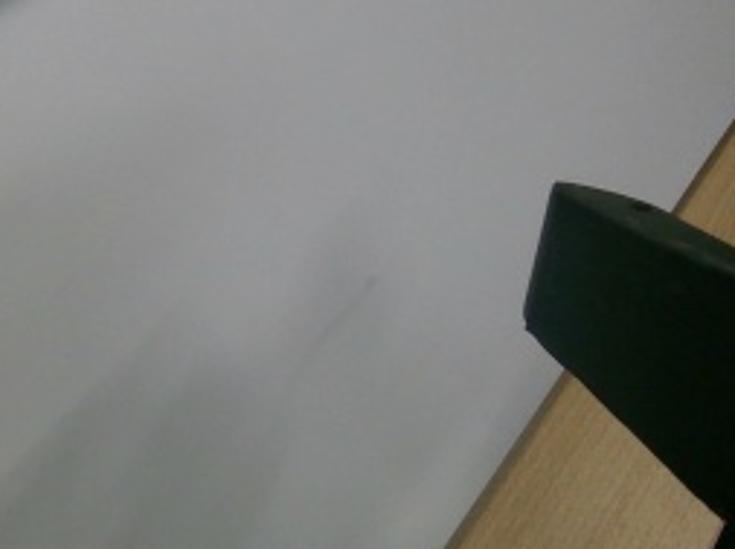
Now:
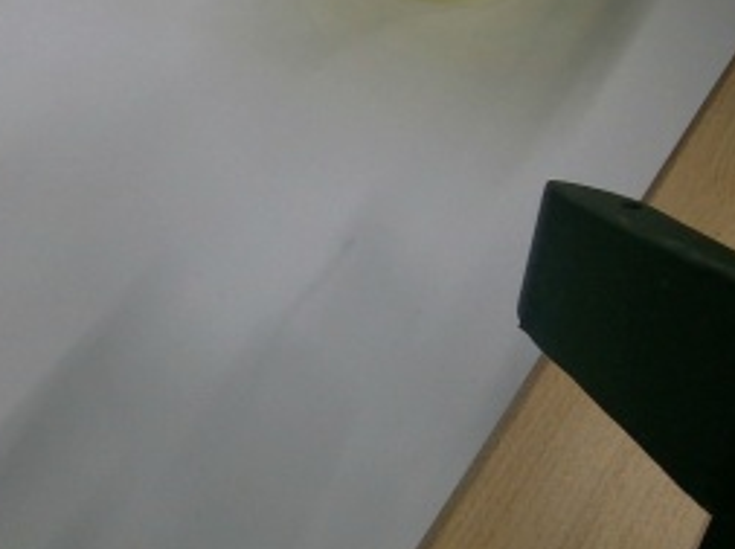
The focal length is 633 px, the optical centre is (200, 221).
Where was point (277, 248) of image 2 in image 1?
[304, 284]
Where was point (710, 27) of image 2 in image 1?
[707, 100]
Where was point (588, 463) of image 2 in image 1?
[591, 501]
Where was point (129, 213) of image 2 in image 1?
[168, 245]
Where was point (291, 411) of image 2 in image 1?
[315, 434]
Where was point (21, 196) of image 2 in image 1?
[69, 224]
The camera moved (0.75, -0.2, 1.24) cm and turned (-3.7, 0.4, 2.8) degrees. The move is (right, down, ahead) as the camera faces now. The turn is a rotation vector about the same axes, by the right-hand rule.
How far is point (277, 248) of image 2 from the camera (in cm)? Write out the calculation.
Match in image 1: (304, 284)
Lens distortion: small
Corrected for the turn = (304, 284) rotated by (3.7, -0.4, -2.8) degrees = (301, 238)
Shift in x = 301 - 277 = 24 px
Pixels from centre = 301 - 200 = 101 px
Depth = (focal length * move right - pixels from centre * move ahead) / shift = (633 * 0.75 - 101 * 1.24) / 24 = (474.75 - 125.24) / 24 = 349.51 / 24 = 14.6 cm
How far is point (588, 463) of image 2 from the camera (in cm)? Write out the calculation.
Match in image 1: (591, 501)
Lens distortion: small
Corrected for the turn = (591, 501) rotated by (3.7, -0.4, -2.8) degrees = (587, 434)
Shift in y = 434 - 463 = -29 px
Pixels from centre = 434 - 221 = 213 px
Depth = (focal length * move down - pixels from centre * move ahead) / shift = (633 * (-0.2) - 213 * 1.24) / (-29) = (-126.6 - 264.12) / (-29) = -390.72 / (-29) = 13.5 cm
